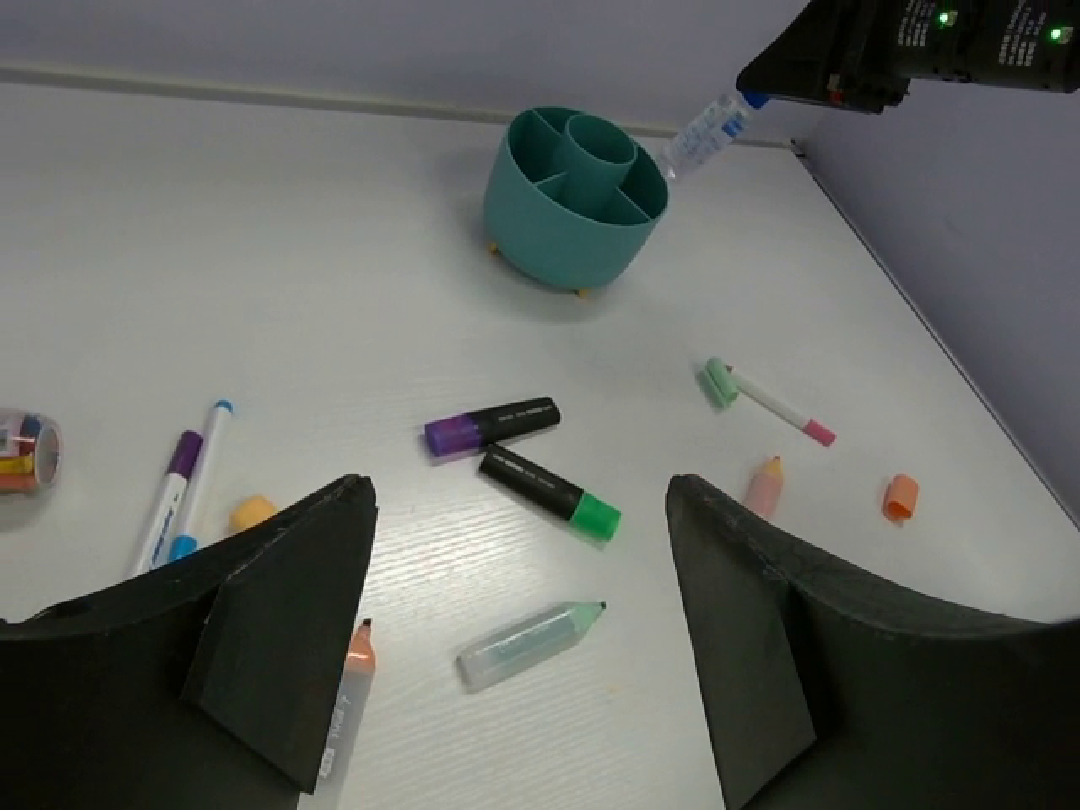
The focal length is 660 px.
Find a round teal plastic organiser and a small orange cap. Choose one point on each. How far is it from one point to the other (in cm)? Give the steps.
Round teal plastic organiser: pixel (576, 201), depth ≈ 53.9 cm
Small orange cap: pixel (901, 496), depth ≈ 58.5 cm
Offset in the image plane ≈ 38.4 cm
Depth offset = 58.5 − 53.9 = 4.6 cm
Distance = √(offset in the image plane² + depth offset²) = √(38.4² + 4.6²) = 38.7 cm
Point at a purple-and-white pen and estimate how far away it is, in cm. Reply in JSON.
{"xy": [174, 485], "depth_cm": 37.1}
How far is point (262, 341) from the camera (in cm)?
45.0
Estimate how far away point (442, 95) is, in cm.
69.5
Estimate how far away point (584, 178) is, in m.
0.52
